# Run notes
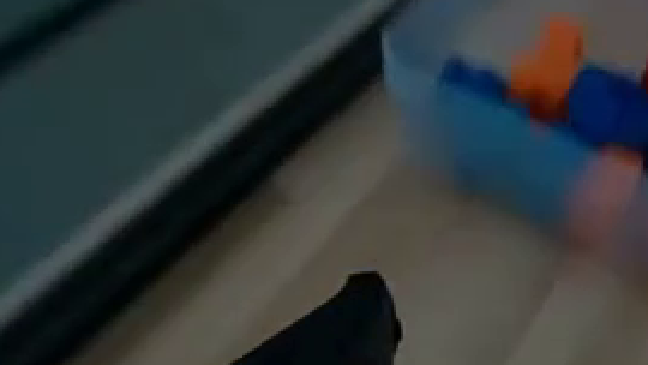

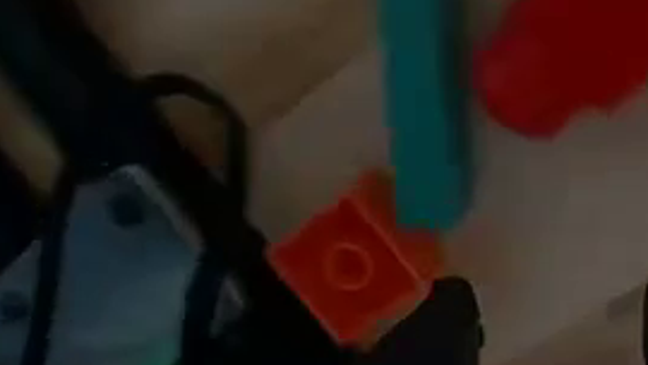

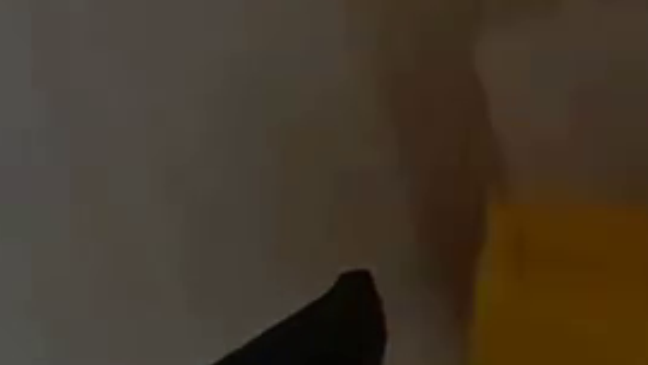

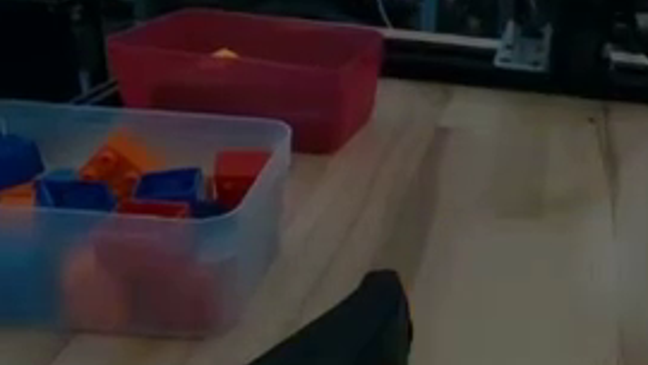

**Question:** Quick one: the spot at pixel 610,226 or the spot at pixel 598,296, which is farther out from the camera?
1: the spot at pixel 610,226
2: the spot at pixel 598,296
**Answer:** 1

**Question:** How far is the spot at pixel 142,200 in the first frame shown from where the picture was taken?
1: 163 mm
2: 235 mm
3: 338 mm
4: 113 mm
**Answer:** 3

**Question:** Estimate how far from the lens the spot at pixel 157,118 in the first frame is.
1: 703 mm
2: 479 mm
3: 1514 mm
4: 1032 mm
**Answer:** 3

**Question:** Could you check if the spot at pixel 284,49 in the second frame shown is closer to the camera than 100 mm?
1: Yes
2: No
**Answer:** 2

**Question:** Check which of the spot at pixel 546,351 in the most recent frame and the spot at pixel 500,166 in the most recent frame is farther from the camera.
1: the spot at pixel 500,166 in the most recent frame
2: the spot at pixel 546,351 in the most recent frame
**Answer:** 1

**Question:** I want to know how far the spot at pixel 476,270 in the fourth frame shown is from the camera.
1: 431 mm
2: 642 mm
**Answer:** 1

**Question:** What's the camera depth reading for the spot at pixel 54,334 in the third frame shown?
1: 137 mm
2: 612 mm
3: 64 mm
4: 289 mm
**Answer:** 1

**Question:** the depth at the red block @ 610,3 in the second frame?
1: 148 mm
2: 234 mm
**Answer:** 1

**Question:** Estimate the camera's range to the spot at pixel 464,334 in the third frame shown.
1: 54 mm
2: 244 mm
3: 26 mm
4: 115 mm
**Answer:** 4

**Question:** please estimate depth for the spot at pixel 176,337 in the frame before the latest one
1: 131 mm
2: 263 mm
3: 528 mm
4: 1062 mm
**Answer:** 1

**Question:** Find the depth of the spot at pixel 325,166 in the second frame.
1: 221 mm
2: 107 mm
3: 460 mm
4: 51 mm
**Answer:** 1

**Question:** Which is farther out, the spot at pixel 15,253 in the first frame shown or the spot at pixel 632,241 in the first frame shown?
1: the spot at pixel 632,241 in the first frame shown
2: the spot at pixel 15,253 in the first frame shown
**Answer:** 2

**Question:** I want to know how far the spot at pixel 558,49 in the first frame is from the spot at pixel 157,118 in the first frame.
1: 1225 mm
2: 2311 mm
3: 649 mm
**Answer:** 1

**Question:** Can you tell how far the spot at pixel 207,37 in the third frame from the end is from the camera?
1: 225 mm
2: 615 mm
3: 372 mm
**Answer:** 1

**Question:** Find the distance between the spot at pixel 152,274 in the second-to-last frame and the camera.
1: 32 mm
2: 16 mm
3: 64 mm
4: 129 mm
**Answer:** 4

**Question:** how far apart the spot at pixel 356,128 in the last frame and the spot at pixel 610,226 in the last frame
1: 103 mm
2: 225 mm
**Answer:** 2

